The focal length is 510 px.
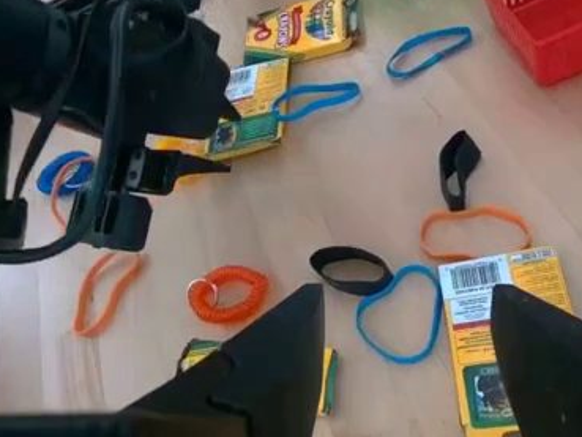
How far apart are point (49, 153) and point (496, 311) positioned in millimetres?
523

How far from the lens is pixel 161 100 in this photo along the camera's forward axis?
288mm

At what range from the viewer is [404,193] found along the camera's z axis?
0.36 metres

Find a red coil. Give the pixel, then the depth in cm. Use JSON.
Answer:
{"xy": [227, 294], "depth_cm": 37.3}

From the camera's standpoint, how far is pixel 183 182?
448 millimetres

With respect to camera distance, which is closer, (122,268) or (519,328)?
(519,328)

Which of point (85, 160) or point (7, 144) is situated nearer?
point (7, 144)

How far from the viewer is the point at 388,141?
387mm

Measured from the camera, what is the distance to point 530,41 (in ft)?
1.06

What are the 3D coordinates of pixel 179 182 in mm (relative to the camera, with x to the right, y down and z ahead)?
(-92, -31, 450)

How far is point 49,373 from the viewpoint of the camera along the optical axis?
401mm

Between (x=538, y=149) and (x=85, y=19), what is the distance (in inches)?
11.18

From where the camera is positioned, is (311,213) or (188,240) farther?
(188,240)

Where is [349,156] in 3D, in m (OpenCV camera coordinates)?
(0.046, -0.047, 0.393)

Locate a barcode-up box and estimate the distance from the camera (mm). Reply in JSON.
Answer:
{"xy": [472, 343], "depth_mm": 277}

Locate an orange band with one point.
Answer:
(101, 294)

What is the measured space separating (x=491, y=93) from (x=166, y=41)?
235 mm

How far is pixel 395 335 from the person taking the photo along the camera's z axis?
30.9 cm

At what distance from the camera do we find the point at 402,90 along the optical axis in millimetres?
407

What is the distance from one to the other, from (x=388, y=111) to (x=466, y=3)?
0.13 meters
